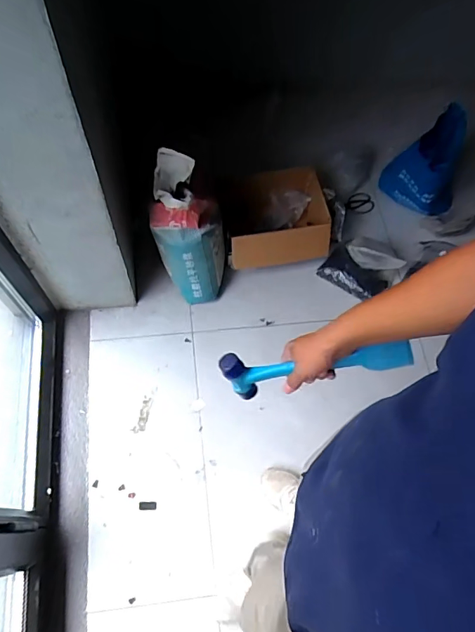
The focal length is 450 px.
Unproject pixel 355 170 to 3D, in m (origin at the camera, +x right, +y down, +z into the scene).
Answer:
(0.452, -0.557, 1.757)

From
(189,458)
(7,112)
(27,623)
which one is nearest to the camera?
(7,112)

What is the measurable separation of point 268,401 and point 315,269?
52.8 centimetres

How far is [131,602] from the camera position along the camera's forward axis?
1.198 meters

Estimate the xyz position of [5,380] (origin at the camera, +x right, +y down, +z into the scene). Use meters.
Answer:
(-0.857, 0.238, 1.641)

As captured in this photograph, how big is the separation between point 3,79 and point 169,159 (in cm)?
46.2

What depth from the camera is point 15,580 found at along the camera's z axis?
3.692 ft

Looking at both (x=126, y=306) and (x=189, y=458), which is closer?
(x=189, y=458)

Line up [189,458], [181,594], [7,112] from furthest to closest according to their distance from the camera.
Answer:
[189,458] → [181,594] → [7,112]

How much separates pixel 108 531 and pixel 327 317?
3.214 ft

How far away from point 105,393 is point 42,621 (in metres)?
0.622

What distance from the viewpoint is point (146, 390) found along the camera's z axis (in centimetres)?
145.0

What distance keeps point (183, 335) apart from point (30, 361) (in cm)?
50.1

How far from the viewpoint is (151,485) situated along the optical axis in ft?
4.365

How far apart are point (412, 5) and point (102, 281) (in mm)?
1082

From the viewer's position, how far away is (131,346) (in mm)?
1516

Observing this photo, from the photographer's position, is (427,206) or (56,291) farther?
(427,206)

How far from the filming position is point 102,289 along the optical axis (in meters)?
1.459

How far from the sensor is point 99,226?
1136 mm

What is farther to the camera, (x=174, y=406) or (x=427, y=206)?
(x=427, y=206)

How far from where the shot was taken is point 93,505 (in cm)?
129.0

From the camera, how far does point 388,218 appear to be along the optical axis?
5.817 ft

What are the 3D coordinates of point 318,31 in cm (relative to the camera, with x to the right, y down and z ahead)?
(17.5, -61.3, 99.4)
